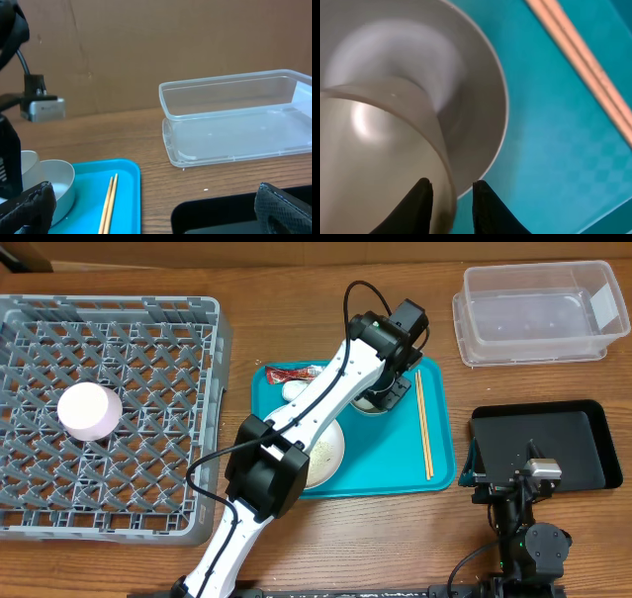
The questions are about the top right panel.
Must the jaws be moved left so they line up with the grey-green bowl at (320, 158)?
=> yes
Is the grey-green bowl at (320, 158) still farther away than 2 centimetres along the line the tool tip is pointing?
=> yes
